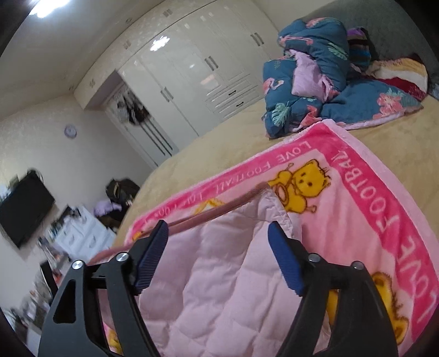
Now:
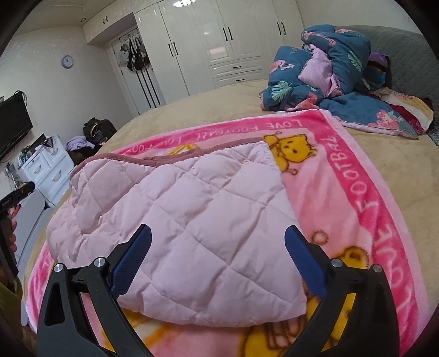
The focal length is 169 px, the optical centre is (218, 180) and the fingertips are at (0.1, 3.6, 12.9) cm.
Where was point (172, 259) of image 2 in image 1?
[217, 334]
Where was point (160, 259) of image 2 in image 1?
[208, 334]
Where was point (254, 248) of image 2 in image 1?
[275, 321]
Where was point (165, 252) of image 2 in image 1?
[211, 330]
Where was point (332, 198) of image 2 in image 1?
[352, 227]
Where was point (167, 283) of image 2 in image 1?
[218, 350]
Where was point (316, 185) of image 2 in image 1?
[336, 218]
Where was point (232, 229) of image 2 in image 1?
[254, 311]
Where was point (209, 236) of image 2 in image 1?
[239, 318]
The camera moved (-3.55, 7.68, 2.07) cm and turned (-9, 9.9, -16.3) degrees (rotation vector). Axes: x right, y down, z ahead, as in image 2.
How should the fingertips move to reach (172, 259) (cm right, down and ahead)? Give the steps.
In image 1: (217, 334)
Lens distortion: too large to triangulate
Estimated depth ≈ 16.3 cm
Right of the camera ≈ -5.0 cm
Down from the camera ≈ 8.5 cm
Offset = (right, down, depth) − fingertips = (-5.0, 8.5, 16.3) − (0.1, 3.6, 12.9) = (-5.1, 4.9, 3.4) cm
If I closed now, would that point be between the fingertips? no
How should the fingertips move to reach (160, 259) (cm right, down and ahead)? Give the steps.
In image 1: (208, 334)
Lens distortion: too large to triangulate
Estimated depth ≈ 16.5 cm
Right of the camera ≈ -6.4 cm
Down from the camera ≈ 8.8 cm
Offset = (right, down, depth) − fingertips = (-6.4, 8.8, 16.5) − (0.1, 3.6, 12.9) = (-6.5, 5.2, 3.6) cm
If I closed now, would that point be between the fingertips? no
